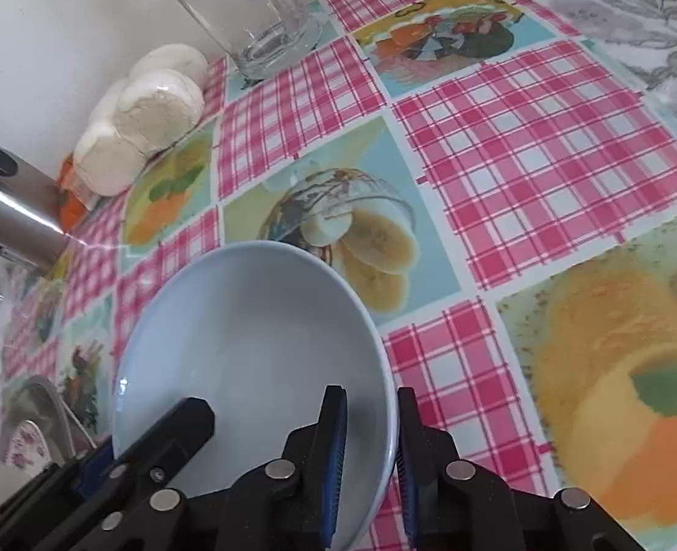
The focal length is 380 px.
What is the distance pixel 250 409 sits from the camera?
0.469 feet

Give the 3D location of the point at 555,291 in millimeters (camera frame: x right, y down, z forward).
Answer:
(79, 5, 122)

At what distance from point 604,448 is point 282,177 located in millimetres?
207

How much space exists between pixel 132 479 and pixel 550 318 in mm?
150

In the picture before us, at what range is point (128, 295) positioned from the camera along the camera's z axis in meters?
0.26

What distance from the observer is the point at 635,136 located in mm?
125

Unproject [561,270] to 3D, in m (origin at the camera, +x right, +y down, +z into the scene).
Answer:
(0.083, -0.003, 0.124)

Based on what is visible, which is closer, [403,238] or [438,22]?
[403,238]

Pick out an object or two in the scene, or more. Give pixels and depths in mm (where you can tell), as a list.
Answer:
- pale blue bowl (247, 332): 150 mm
- round metal tray (32, 393)

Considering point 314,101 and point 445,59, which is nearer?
point 445,59

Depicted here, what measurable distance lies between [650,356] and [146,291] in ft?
0.94

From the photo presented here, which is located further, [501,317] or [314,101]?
[314,101]

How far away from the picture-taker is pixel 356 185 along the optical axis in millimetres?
186

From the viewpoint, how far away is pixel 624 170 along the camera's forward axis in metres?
0.12

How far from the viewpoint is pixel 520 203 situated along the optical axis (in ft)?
0.47

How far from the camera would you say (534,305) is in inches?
4.89

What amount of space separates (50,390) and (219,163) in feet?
0.63

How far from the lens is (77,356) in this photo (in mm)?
272
